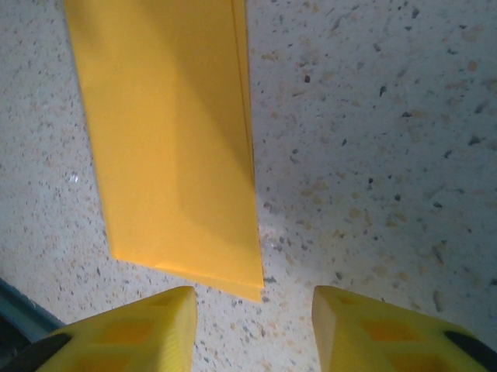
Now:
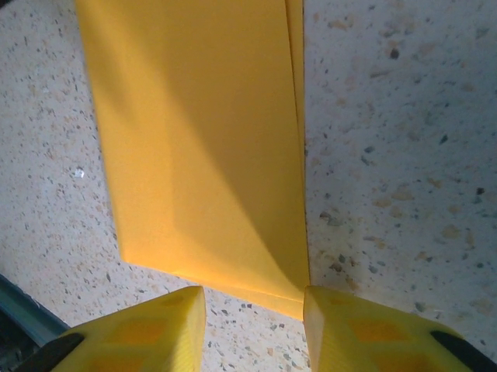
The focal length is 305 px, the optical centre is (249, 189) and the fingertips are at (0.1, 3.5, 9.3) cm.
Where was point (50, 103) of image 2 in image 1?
[49, 117]
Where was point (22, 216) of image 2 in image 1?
[22, 220]
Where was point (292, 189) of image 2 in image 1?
[242, 184]
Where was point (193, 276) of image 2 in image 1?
[172, 268]
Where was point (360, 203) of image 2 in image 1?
[291, 193]
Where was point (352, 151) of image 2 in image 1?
[283, 153]
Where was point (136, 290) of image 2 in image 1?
[122, 281]
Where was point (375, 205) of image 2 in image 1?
[302, 195]
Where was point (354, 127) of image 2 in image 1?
[284, 134]
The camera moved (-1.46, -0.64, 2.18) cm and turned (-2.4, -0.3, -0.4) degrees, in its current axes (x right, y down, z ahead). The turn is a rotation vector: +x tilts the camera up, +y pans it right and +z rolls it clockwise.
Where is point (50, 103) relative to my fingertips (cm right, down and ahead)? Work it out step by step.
In image 1: (49, 117)
Lens distortion: small
Corrected for the turn = (49, 117) rotated by (2.4, 0.3, 0.4) degrees = (50, 102)
Shift in y = 102 - 103 = -1 px, too small to triangulate
Depth ≈ 15.8 cm
Right of the camera = (x - centre x) * depth / focal length = (50 - 249) * 15.8 / 305 = -10.3 cm
Down from the camera = (y - centre y) * depth / focal length = (103 - 189) * 15.8 / 305 = -4.5 cm
Offset = (right, down, depth) - fingertips = (-10.3, -4.5, 15.8) - (0.1, 3.5, 9.3) = (-10.4, -8.0, 6.5) cm
Would closing now pinch that exact spot? no
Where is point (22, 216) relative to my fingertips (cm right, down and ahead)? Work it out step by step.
In image 1: (22, 220)
Lens distortion: small
Corrected for the turn = (22, 220) rotated by (2.4, 0.3, 0.4) degrees = (25, 205)
Shift in y = 205 - 216 = -11 px
Pixels from centre = 205 - 189 = 16 px
Depth = (focal length * move down - pixels from centre * move ahead) / shift = (305 * (-0.64) - 16 * 2.18) / (-11) = (-195.2 - 34.88) / (-11) = -230.08 / (-11) = 20.9 cm
Right of the camera ≈ -15.8 cm
Down from the camera ≈ 1.9 cm
Offset = (right, down, depth) - fingertips = (-15.8, 1.9, 20.9) - (0.1, 3.5, 9.3) = (-15.9, -1.6, 11.6) cm
Would closing now pinch that exact spot? no
